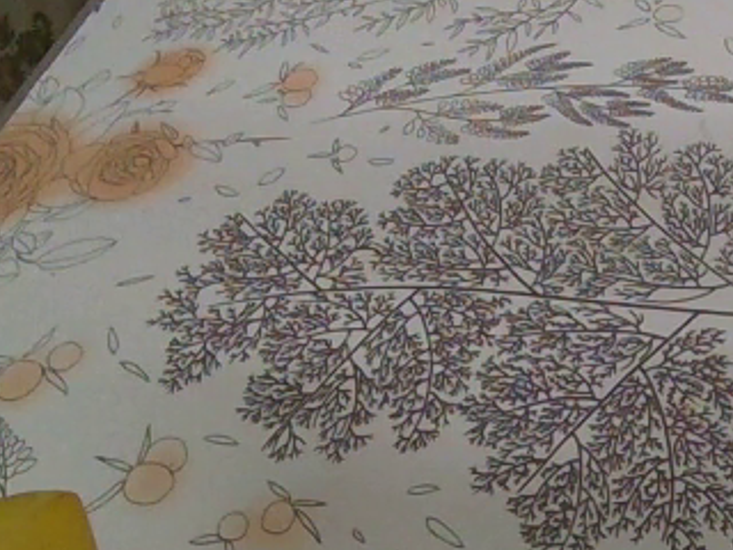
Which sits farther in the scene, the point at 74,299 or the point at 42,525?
the point at 74,299

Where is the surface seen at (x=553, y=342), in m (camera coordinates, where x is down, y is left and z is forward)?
(0.014, -0.039, 0.186)

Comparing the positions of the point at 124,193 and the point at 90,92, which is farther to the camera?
the point at 90,92

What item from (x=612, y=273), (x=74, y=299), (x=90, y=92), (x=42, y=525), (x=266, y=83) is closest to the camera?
(x=42, y=525)

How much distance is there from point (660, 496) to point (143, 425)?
0.110 m

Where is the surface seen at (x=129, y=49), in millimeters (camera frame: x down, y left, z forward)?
(-72, 75, 295)

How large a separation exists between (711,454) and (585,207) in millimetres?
67

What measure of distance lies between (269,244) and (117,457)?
5.9 centimetres

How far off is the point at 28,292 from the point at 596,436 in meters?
0.147

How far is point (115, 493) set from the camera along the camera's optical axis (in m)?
0.196

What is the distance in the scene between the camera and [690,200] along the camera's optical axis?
0.646ft

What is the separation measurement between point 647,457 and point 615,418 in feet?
0.033

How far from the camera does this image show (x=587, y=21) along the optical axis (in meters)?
0.244

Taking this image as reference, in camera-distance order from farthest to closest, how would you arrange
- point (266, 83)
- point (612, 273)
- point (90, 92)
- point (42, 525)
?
point (90, 92), point (266, 83), point (612, 273), point (42, 525)

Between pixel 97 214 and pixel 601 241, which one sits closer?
pixel 601 241

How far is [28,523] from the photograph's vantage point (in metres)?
0.092

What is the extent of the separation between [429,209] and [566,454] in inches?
2.87

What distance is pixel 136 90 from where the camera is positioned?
0.919ft

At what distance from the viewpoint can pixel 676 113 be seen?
0.214 m

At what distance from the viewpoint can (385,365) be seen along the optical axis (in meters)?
0.195

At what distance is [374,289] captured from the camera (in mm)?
208

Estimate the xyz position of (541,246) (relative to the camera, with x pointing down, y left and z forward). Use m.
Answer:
(-0.007, -0.040, 0.202)

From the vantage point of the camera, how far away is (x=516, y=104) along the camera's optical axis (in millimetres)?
232
